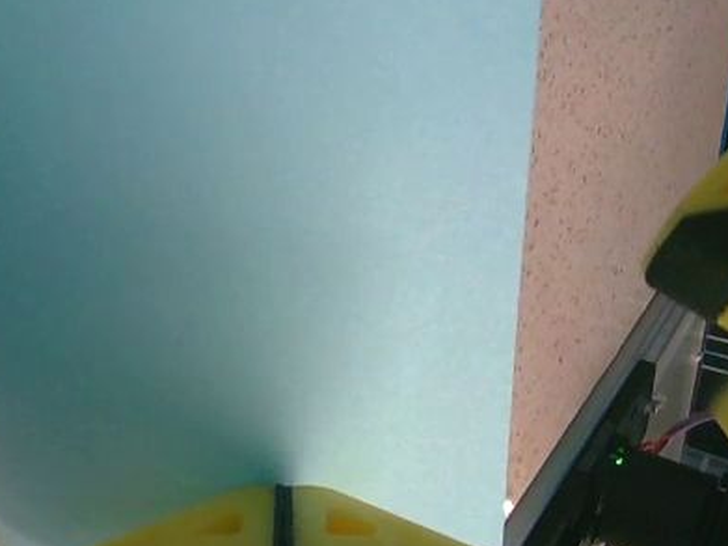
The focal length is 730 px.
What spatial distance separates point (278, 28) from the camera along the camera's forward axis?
2.51 inches

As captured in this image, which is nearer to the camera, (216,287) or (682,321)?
(216,287)

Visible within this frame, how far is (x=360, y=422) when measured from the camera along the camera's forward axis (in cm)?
8.8

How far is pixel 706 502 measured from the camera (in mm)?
432

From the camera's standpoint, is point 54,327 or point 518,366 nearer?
point 54,327

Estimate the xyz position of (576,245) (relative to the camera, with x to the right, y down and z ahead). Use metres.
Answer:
(0.099, -0.013, 0.355)

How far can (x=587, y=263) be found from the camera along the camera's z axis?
0.377 m

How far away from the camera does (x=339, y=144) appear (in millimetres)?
71

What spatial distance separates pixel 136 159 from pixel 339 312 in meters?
0.028

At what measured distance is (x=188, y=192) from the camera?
0.070m

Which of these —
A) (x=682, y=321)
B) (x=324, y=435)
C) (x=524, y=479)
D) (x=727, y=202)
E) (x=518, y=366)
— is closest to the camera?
(x=324, y=435)

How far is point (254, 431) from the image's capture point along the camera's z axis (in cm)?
8.4

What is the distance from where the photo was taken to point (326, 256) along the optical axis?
0.077 meters

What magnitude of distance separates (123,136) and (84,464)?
0.134 ft

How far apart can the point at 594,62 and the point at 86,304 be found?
0.289 m

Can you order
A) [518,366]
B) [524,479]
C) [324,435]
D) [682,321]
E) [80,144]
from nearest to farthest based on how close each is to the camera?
[80,144], [324,435], [518,366], [524,479], [682,321]

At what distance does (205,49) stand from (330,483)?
0.054 meters

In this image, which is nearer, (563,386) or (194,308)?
(194,308)

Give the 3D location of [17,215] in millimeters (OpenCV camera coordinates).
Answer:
(-34, -6, 68)

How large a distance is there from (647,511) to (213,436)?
16.50 inches

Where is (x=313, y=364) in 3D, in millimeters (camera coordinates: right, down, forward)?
(-6, 10, 83)

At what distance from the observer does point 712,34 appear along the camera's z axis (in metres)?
0.481

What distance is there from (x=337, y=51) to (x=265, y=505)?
0.049m
